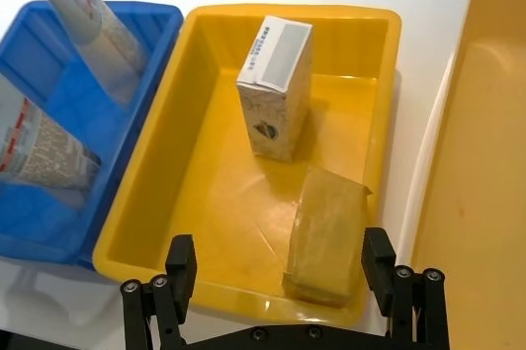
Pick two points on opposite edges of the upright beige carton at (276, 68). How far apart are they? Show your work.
True span ≈ 11.2 cm
Endpoints: (259, 154), (286, 19)
Span in pixels = √((286 − 259)² + (154 − 19)²) = 138 px
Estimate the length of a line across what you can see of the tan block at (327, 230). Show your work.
True span ≈ 7.2 cm
Endpoints: (318, 302), (335, 174)
Span in pixels = √((335 − 318)² + (302 − 174)²) = 129 px
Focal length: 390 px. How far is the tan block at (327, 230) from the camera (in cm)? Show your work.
Distance = focal length × true span / span in pixels = 390 × 7.2 / 129 = 21.8 cm
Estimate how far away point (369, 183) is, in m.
0.256
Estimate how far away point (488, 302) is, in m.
0.283
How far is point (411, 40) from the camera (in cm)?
38.0
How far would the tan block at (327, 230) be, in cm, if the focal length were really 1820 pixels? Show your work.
Distance = focal length × true span / span in pixels = 1820 × 7.2 / 129 = 101.6 cm
